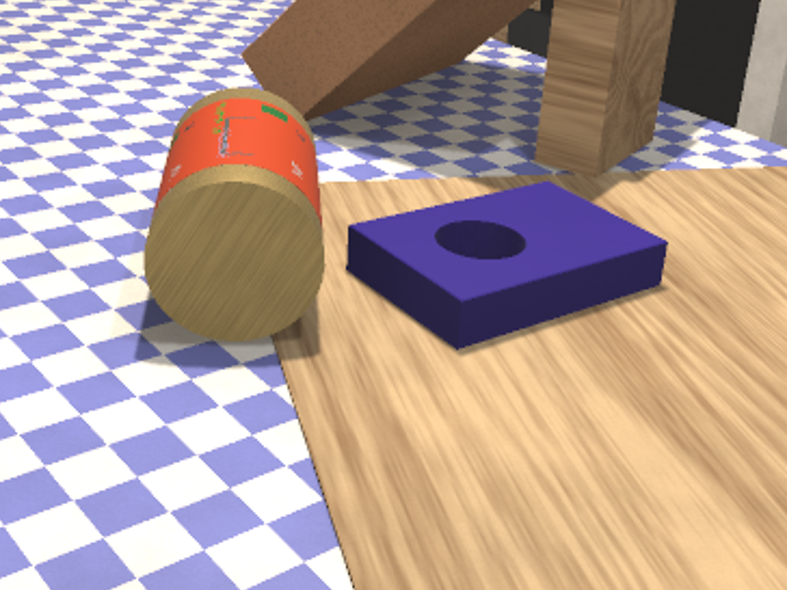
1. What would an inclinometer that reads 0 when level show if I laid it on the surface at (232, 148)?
5°
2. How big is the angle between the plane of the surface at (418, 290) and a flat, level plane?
90°
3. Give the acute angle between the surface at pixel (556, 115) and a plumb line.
0°
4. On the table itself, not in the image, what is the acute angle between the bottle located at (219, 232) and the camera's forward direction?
7°
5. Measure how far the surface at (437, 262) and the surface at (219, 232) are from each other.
0.08 meters
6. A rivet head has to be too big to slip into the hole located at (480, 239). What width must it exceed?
0.03 meters
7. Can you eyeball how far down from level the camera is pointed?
27°
